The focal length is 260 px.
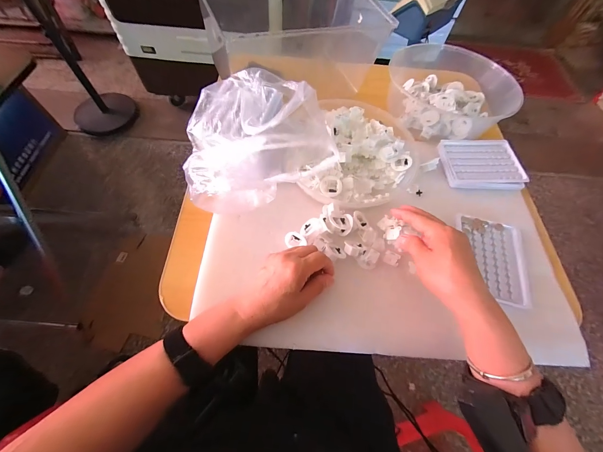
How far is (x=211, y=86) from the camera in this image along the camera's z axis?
397 mm

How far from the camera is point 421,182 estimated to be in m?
0.455

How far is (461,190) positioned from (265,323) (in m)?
0.373

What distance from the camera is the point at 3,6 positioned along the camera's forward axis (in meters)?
1.420

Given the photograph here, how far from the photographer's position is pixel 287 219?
401 millimetres

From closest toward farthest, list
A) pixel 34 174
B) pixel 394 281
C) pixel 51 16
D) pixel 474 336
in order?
pixel 474 336
pixel 394 281
pixel 34 174
pixel 51 16

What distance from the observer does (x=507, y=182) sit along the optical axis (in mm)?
451

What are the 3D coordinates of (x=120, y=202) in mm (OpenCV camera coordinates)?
(-834, -108, 1220)

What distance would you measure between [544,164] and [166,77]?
5.839 ft

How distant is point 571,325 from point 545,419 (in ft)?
0.654

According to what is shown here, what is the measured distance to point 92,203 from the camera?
3.892ft

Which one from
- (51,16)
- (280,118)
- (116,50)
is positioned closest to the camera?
(280,118)

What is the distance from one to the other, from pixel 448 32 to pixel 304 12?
1.485 metres

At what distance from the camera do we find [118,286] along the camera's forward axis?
3.628 feet

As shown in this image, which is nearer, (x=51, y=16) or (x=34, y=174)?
(x=34, y=174)

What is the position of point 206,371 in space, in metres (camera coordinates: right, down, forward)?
(-0.102, 0.156, 0.283)

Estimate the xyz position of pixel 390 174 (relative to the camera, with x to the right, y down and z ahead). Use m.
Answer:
(0.149, -0.086, 0.441)

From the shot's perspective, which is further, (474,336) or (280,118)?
(280,118)

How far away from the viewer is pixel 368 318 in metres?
0.347

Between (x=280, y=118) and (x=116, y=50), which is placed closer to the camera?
(x=280, y=118)

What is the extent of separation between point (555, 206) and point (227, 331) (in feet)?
5.067

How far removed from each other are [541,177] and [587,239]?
32.2cm

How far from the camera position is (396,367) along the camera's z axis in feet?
3.142
